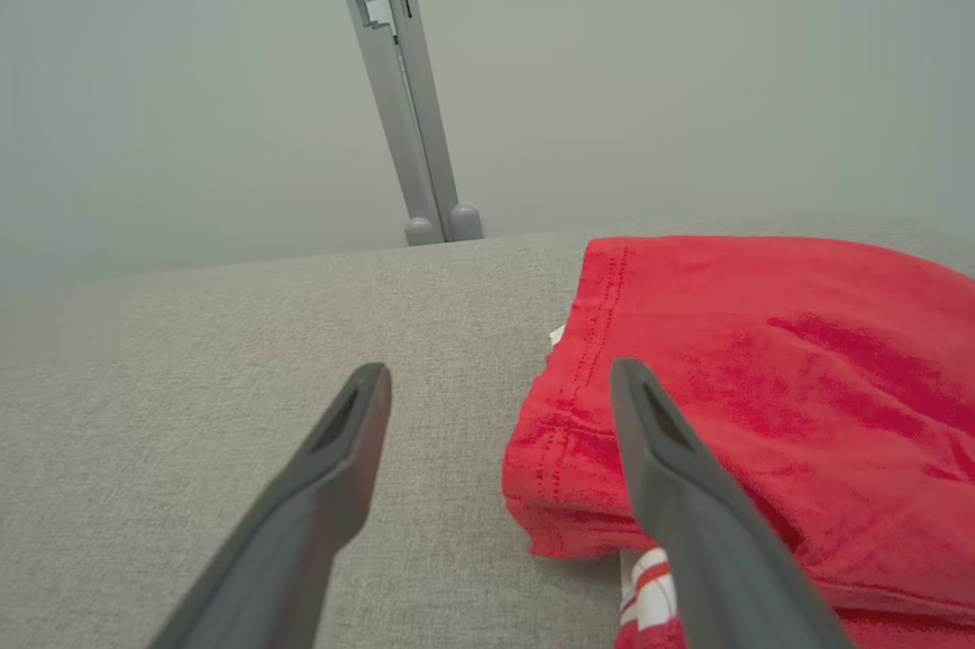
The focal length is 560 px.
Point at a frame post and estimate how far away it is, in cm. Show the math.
Pixel: (407, 99)
Opposite edges: (372, 93), (433, 77)
Size in the image = sqrt((433 - 372)^2 + (93 - 77)^2) = 63 px
Physical size: about 6.9 cm
Distance from the camera = focal length * physical size / size in the image = 560 * 6.9 / 63 = 61.3 cm
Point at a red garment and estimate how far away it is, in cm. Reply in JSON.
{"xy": [829, 381], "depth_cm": 17.1}
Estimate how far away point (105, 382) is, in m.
0.332
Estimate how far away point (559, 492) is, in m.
0.160
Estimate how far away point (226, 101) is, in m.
0.635
